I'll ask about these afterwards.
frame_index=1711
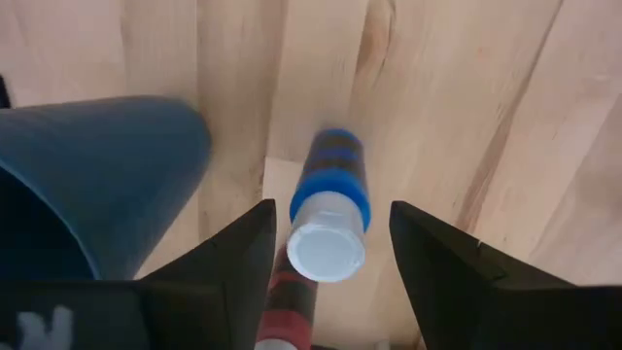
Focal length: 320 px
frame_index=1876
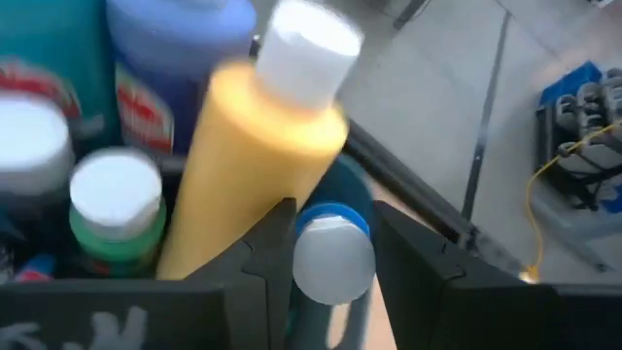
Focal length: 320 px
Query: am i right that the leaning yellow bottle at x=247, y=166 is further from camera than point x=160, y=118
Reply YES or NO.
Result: NO
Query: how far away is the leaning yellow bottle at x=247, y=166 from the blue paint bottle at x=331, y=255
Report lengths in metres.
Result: 0.037 m
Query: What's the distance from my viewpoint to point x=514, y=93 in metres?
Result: 2.747 m
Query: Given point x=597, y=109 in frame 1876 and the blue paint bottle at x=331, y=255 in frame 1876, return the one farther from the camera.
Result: point x=597, y=109 in frame 1876
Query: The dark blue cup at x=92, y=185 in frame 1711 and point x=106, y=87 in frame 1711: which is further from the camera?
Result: point x=106, y=87 in frame 1711
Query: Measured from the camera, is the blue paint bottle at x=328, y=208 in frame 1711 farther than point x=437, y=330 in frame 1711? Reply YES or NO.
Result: YES
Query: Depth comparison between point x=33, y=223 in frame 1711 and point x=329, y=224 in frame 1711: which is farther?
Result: point x=33, y=223 in frame 1711
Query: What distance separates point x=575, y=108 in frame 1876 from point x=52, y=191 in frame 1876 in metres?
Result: 3.150 m
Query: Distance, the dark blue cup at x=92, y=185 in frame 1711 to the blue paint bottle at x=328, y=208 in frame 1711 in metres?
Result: 0.074 m
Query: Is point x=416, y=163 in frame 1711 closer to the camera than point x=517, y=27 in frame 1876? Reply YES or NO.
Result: YES
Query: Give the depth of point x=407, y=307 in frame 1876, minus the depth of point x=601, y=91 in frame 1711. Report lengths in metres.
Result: -0.089 m
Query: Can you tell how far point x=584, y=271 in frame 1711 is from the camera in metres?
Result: 0.207 m
